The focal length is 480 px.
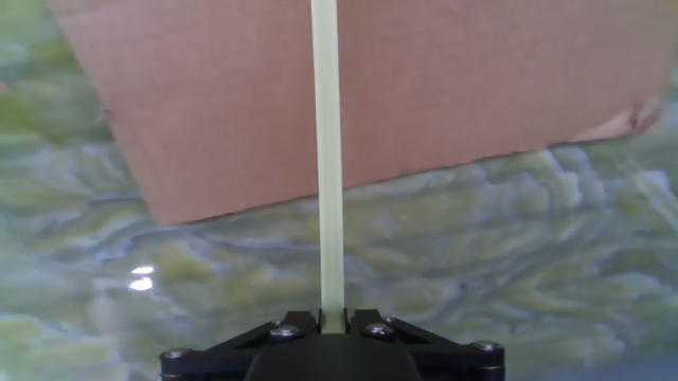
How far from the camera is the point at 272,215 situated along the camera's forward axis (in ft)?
1.004

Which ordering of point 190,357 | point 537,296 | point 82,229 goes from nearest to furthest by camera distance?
point 190,357 → point 82,229 → point 537,296

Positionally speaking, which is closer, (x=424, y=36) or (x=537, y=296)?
(x=424, y=36)

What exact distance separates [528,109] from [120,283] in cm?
28.5

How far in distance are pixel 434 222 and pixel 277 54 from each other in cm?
16.0

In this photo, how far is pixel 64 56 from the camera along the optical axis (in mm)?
228

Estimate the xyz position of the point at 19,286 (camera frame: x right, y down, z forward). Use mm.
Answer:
(-216, 67, 321)

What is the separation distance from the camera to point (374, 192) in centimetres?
30.3

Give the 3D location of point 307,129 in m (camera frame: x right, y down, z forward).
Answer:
(-0.019, -0.031, 0.263)

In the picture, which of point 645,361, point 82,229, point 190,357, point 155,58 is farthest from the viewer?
point 645,361

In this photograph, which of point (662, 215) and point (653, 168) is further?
point (662, 215)

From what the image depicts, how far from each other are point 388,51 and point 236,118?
0.281 feet

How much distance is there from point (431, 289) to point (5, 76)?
301mm

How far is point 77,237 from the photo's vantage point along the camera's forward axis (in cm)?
30.0

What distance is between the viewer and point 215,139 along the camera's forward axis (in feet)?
0.856

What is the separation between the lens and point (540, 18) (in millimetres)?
237

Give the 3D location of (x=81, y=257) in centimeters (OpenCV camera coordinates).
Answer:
(-16.9, 4.6, 31.1)

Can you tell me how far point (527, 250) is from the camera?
354 mm

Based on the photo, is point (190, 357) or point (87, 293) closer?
point (190, 357)

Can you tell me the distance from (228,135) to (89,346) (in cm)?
22.6

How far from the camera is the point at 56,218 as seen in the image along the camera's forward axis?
0.949 feet

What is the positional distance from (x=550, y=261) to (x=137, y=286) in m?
0.302

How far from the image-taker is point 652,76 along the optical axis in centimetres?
26.9
